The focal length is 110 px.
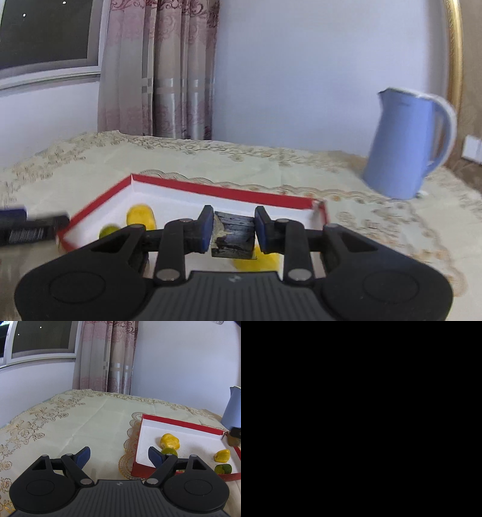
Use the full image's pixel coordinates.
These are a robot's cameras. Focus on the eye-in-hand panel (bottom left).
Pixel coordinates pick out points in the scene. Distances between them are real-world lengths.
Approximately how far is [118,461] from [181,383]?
110.6 cm

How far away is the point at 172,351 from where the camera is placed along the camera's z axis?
2.968ft

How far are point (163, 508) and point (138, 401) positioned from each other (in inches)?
19.91

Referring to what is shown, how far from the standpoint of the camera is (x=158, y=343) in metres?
0.946

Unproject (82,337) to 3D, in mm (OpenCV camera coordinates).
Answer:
(-279, -637, 649)

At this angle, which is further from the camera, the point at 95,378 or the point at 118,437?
the point at 95,378

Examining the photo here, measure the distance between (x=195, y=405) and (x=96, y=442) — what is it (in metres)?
1.135

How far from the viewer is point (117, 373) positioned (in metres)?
0.855

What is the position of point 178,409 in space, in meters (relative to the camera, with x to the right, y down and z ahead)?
(0.286, -0.058, 0.490)

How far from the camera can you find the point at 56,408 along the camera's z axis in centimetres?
37.0

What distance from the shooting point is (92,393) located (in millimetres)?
564

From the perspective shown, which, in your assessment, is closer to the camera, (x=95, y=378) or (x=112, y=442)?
(x=112, y=442)

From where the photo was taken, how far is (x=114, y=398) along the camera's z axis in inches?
20.15

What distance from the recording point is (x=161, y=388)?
111.4cm

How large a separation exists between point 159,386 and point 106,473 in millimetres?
1152

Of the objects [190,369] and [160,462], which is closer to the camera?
[160,462]

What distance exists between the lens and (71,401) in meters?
0.451
